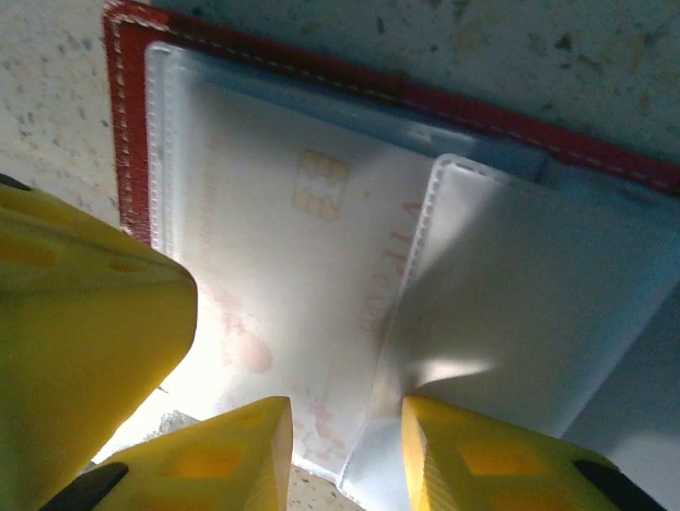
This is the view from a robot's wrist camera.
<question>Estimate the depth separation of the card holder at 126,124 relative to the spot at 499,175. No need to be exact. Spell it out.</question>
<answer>three centimetres</answer>
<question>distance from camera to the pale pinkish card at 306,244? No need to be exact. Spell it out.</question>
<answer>eight centimetres</answer>
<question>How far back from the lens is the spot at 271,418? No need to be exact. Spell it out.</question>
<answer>eight centimetres</answer>
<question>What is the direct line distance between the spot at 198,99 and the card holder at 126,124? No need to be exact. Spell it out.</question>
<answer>three centimetres</answer>
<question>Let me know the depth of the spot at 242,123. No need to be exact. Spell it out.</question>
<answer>eight centimetres</answer>
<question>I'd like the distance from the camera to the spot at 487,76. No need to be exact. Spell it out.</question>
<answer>seven centimetres</answer>
